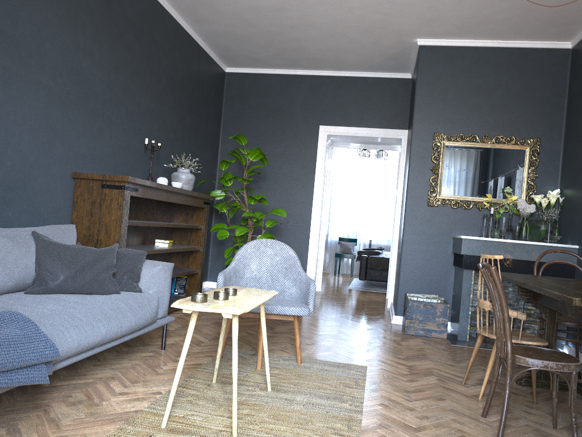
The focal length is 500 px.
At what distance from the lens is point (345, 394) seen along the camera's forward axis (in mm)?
2814

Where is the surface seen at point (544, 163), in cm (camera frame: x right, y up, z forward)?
(256, 64, 510)

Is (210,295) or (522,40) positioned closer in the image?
(210,295)

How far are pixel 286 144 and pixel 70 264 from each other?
430 centimetres

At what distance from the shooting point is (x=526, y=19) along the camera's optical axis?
4.62 meters

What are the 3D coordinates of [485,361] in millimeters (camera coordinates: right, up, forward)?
(1524, -1052, 3946)

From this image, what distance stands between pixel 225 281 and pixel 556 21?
386 cm

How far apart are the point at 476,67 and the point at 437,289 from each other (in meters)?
2.34

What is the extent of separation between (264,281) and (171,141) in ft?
8.16

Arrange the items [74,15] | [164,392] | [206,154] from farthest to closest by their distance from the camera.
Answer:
[206,154], [74,15], [164,392]

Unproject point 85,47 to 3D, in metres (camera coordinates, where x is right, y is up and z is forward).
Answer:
(-1.53, 1.33, 3.75)

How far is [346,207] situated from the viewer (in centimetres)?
1107

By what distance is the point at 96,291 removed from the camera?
2882mm

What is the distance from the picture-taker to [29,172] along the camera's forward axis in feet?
10.7

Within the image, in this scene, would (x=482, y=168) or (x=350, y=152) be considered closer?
(x=482, y=168)

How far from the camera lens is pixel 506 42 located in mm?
5156

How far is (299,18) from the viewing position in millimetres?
5052

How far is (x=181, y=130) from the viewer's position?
18.4 feet

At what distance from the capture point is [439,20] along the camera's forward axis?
4.82 meters

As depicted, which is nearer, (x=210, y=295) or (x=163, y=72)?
(x=210, y=295)

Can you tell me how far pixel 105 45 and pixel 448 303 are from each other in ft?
12.2

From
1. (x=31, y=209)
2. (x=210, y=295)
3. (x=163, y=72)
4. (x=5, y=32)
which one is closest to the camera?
(x=210, y=295)

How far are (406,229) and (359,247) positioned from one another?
5.69 metres
